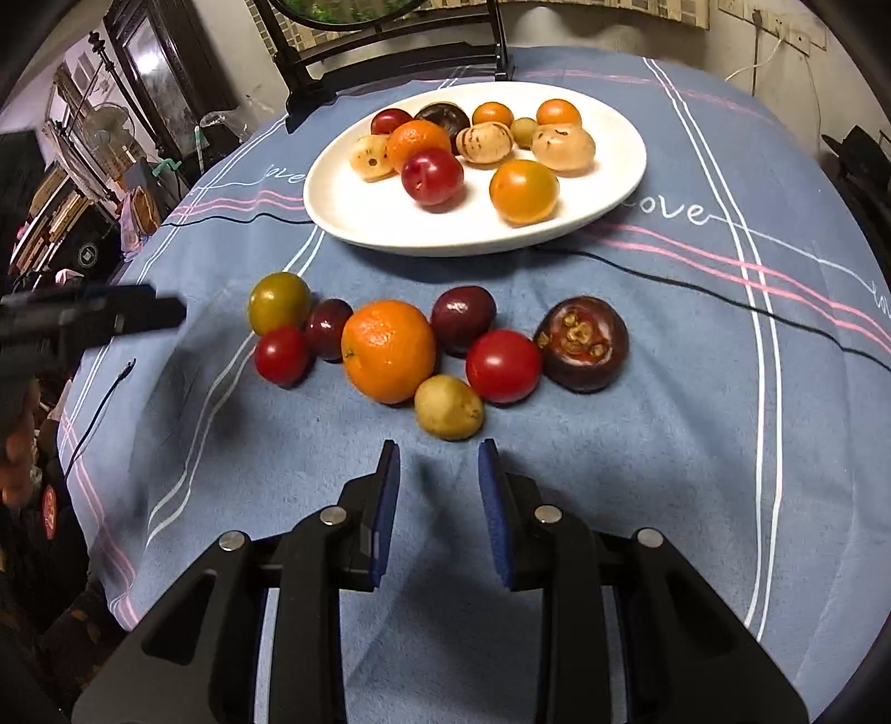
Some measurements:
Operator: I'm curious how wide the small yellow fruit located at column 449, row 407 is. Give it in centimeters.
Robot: A grasp on the small yellow fruit located at column 449, row 407 requires a jaw opening of about 2.9 centimeters.
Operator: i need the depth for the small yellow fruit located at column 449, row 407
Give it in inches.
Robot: The distance between the lens and the small yellow fruit located at column 449, row 407 is 5.1 inches.
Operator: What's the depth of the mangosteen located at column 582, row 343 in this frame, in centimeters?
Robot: The mangosteen located at column 582, row 343 lies at roughly 13.2 centimeters from the camera.
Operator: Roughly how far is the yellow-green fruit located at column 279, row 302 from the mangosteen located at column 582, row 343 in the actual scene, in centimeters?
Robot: The yellow-green fruit located at column 279, row 302 and the mangosteen located at column 582, row 343 are 15.6 centimeters apart.
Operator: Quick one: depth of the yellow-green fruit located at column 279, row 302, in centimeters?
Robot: From the viewpoint of this photo, the yellow-green fruit located at column 279, row 302 is 17.4 centimeters away.
